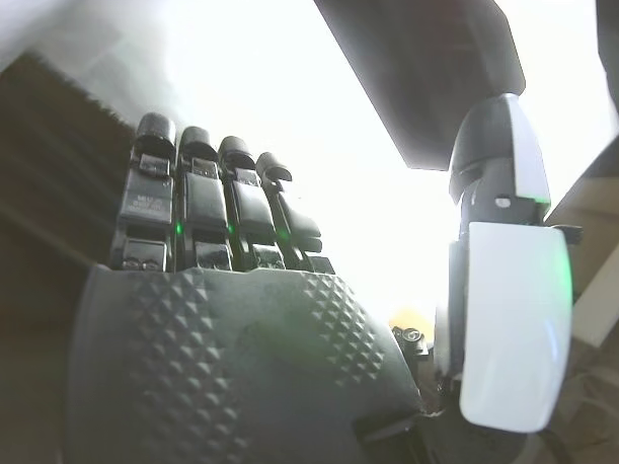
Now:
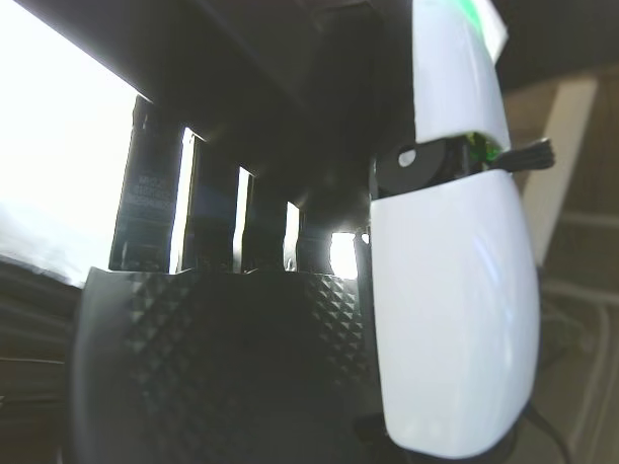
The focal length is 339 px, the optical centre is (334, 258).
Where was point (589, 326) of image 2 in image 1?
out of view
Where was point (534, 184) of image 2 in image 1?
[609, 266]
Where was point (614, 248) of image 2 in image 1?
out of view
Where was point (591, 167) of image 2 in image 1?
out of view
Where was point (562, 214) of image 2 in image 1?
out of view
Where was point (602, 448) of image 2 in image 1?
out of view
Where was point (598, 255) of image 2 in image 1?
out of view
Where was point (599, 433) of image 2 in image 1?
out of view
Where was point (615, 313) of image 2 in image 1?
out of view
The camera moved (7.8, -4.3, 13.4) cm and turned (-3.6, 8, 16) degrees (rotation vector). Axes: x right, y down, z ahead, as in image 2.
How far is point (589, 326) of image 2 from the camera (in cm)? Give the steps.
Same point in image 1: out of view, so can't triangulate
Depth by eye ≈ 184.8 cm
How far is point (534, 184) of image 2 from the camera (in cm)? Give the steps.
Same point in image 1: (609, 266)
Lens distortion: too large to triangulate
Depth by eye ≈ 187.2 cm
